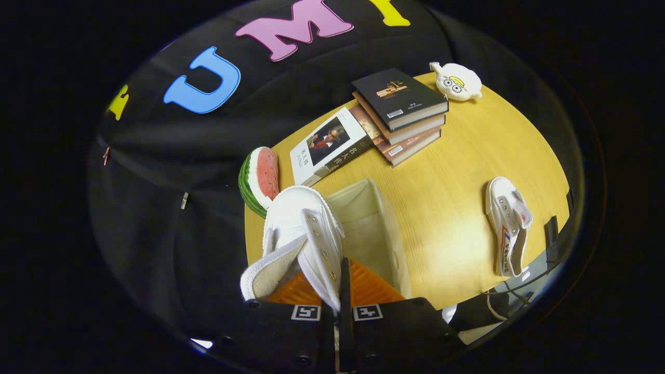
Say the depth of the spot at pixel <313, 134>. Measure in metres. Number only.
0.50
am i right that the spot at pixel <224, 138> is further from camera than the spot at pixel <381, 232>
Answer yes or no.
Yes
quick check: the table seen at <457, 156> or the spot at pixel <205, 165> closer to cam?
table seen at <457, 156>
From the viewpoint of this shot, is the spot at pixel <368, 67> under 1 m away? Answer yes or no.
Yes
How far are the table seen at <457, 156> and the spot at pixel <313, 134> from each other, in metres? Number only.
0.42
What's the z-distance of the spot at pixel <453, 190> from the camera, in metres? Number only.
0.31
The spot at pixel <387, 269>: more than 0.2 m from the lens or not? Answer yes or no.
Yes
